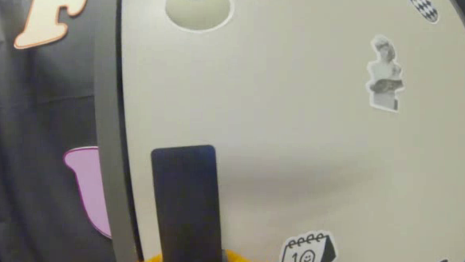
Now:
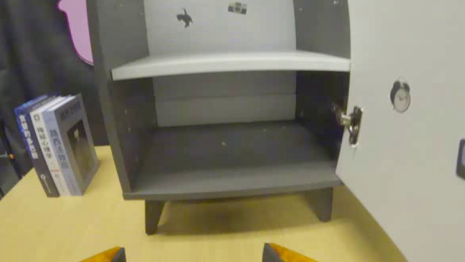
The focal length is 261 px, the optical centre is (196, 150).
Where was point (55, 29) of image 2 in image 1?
[62, 186]
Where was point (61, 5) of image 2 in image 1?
[67, 159]
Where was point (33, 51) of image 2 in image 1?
[37, 207]
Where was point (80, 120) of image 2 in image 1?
out of view
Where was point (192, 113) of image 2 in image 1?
out of view
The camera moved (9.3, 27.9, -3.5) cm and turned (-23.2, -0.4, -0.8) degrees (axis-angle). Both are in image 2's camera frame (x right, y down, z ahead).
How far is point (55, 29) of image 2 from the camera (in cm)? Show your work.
Match in image 1: (62, 186)
Lens distortion: too large to triangulate
Depth by eye: about 62.3 cm
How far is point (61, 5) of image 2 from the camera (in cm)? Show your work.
Match in image 1: (67, 159)
Lens distortion: too large to triangulate
Depth by eye: about 58.4 cm
